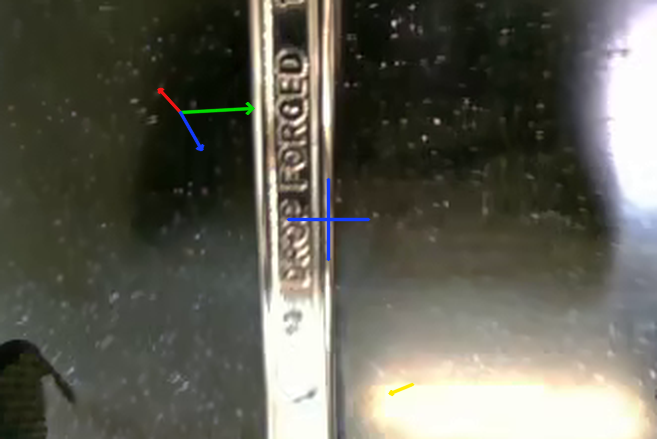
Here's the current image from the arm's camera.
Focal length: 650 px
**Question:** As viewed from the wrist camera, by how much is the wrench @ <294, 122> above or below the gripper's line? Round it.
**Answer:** It's 3 cm up.

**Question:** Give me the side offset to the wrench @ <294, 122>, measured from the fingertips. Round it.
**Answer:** 1 cm left to line up with the wrench @ <294, 122>.

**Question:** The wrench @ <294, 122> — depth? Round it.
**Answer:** Depth: 11 cm.

